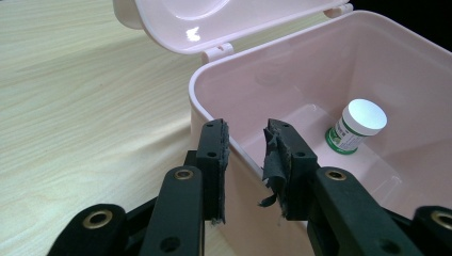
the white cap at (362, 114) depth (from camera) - 24 centimeters
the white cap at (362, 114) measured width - 4 centimeters
